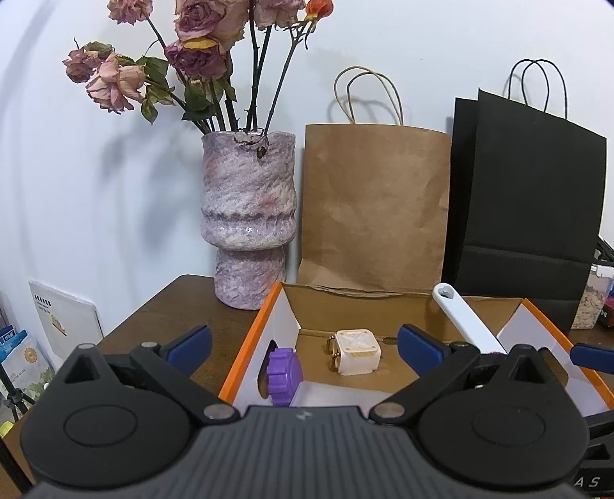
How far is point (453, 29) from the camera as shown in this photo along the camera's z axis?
32.6 cm

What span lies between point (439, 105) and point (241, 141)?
0.302 meters

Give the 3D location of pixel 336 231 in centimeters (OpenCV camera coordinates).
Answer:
(4.1, -2.5, 40.1)

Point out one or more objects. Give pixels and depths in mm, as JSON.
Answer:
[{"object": "mottled pink vase", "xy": [248, 225], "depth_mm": 352}, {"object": "brown paper bag", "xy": [375, 205], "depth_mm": 376}, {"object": "purple cap", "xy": [283, 371], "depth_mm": 219}]

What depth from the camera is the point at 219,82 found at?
0.285 meters

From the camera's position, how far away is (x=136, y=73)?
23.9 cm

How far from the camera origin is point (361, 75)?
0.381 m

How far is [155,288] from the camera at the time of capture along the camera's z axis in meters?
0.567

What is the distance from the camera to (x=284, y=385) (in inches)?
8.37

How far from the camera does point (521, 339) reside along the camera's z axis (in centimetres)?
28.1

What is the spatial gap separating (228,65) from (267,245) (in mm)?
222

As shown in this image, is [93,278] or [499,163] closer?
[499,163]

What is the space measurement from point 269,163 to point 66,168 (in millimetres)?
591

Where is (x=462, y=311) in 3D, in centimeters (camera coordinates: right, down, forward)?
(16.8, 6.6, 27.7)

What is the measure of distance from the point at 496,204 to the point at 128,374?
38.8cm

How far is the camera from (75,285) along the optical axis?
62.7 cm

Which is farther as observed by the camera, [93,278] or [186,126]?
[93,278]

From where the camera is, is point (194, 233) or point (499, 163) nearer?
point (499, 163)
